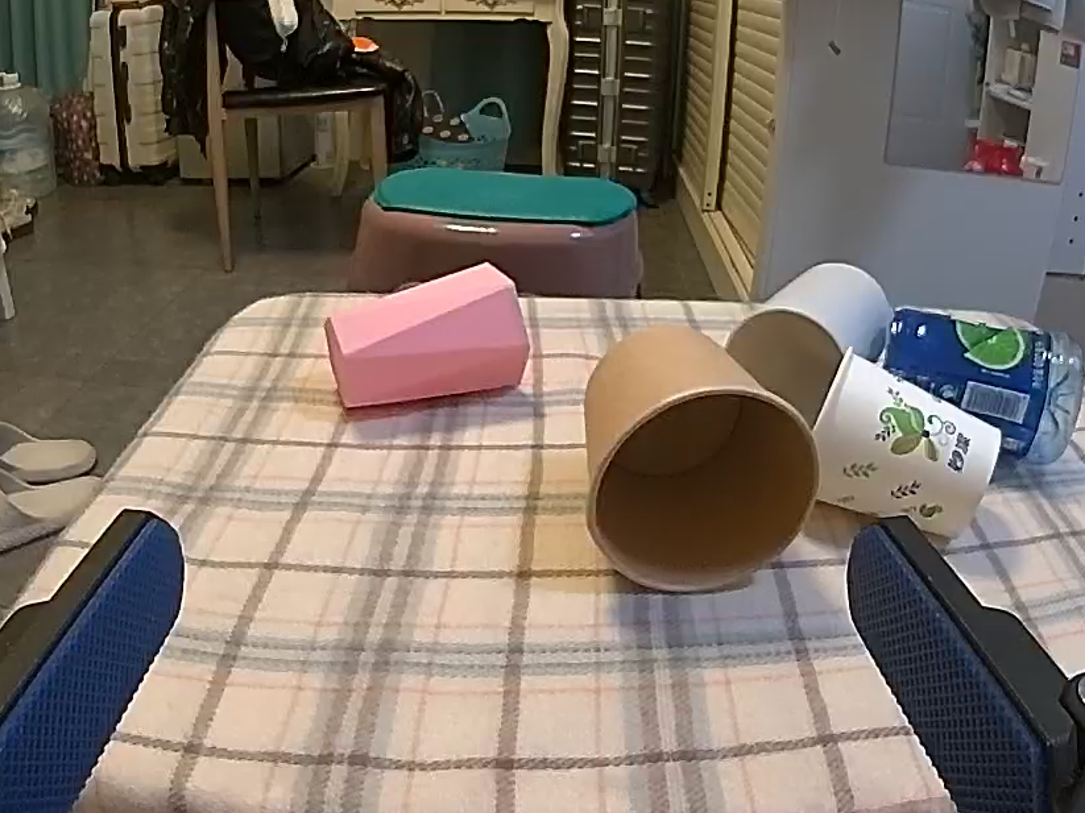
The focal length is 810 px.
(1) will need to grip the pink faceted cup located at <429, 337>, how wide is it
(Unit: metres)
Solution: 0.061 metres.
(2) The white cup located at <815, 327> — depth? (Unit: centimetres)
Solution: 37.8 centimetres.
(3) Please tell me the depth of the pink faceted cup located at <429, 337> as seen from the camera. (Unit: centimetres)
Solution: 41.1 centimetres.
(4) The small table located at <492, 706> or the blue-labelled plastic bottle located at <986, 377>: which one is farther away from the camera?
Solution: The blue-labelled plastic bottle.
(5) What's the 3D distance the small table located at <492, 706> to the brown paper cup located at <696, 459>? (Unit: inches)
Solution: 6.3 inches.
